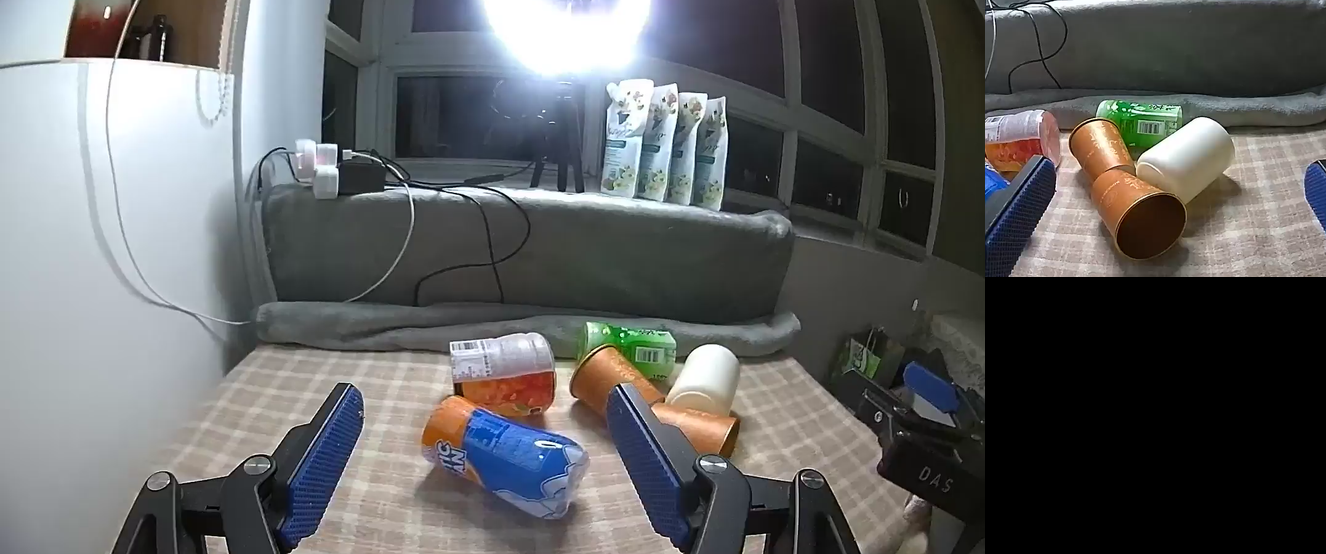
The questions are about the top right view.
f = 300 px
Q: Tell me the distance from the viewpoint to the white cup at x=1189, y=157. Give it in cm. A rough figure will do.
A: About 31 centimeters from the camera.
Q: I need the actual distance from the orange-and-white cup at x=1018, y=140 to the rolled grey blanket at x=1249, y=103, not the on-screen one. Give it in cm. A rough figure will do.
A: Close to 33 centimeters.
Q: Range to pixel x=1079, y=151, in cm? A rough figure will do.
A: Roughly 36 centimeters from the viewpoint.
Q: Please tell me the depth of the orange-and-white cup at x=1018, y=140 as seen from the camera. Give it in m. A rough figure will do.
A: Roughly 0.36 meters from the viewpoint.
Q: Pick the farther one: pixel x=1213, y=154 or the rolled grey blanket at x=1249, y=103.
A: The rolled grey blanket at x=1249, y=103 is the farther one.
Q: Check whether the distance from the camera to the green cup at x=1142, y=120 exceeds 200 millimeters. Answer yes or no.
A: Yes
